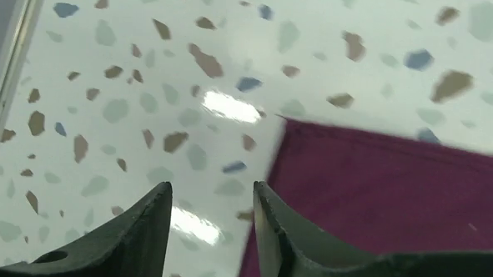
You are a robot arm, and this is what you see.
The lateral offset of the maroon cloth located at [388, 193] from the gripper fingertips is 109 mm to the right.
